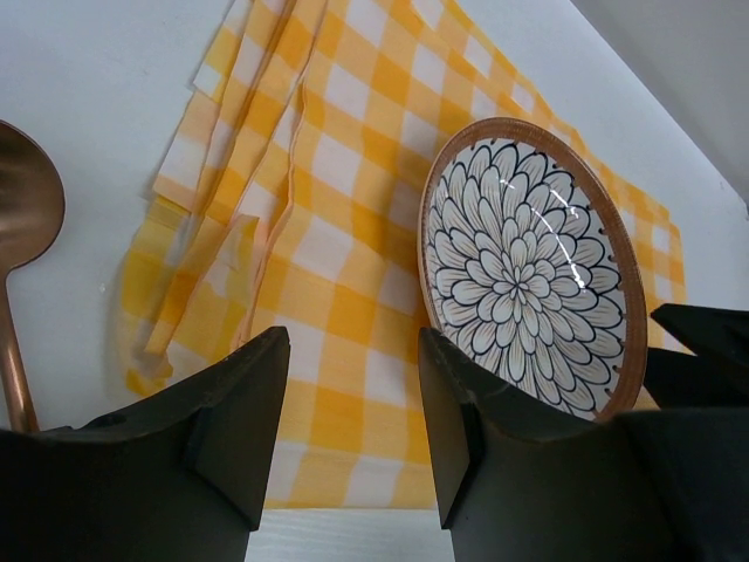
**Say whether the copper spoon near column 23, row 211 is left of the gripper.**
Yep.

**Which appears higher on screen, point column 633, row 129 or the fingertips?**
Point column 633, row 129 is higher in the shot.

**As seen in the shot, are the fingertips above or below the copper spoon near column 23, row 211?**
The fingertips appear below the copper spoon near column 23, row 211 in the shot.

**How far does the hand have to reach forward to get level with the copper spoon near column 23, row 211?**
0.031 m more.

